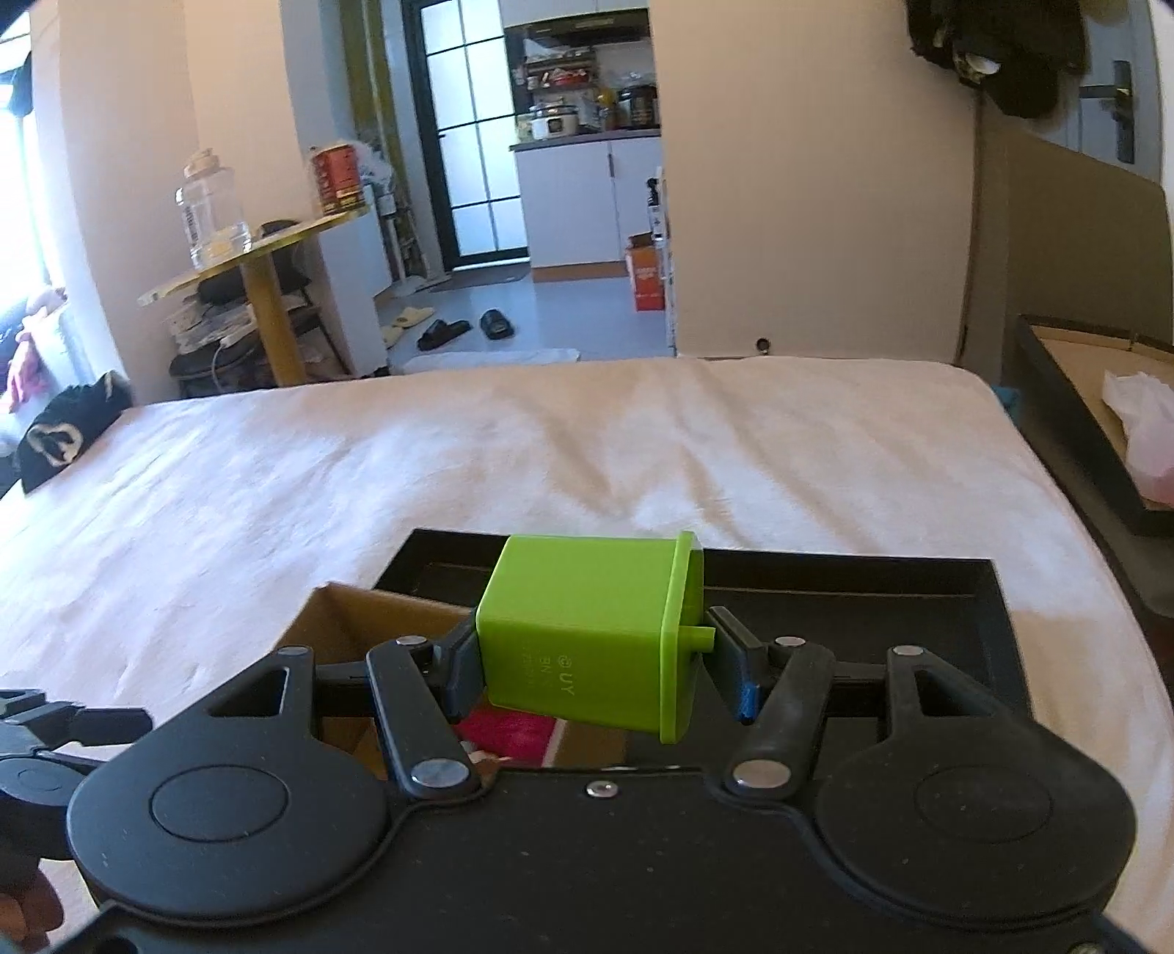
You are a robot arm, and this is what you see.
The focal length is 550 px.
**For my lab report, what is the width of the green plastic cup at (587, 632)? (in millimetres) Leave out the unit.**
51

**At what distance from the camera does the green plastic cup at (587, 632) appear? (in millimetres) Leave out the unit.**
108

